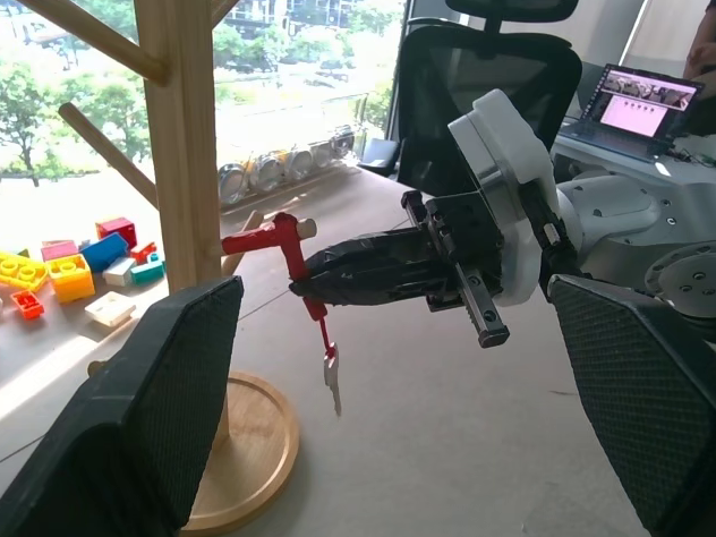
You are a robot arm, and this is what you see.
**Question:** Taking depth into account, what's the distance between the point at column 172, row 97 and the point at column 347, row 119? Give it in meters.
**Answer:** 0.637

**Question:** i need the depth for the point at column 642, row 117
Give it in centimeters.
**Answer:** 133.2

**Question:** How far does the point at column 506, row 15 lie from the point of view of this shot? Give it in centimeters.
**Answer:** 103.9

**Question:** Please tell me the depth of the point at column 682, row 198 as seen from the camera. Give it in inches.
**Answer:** 10.1

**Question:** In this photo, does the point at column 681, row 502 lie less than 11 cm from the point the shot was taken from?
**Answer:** Yes.

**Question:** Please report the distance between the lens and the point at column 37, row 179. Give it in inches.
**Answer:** 23.3

